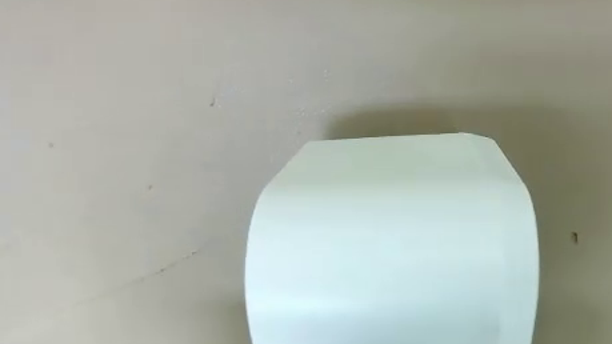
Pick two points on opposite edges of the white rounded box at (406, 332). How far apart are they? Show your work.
Actual span: about 4.8 cm
Edge pixels: (249, 331), (532, 333)
Span in the image = sqrt((532 - 249)^2 + (333 - 331)^2) = 283 px
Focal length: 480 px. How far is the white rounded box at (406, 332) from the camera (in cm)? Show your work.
Depth = focal length * actual span / span in the image = 480 * 4.8 / 283 = 8.1 cm
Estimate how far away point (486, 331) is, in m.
0.076
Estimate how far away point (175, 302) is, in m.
0.150
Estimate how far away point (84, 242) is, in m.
0.143
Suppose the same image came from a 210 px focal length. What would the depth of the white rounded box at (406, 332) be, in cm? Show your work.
Depth = focal length * actual span / span in the image = 210 * 4.8 / 283 = 3.6 cm
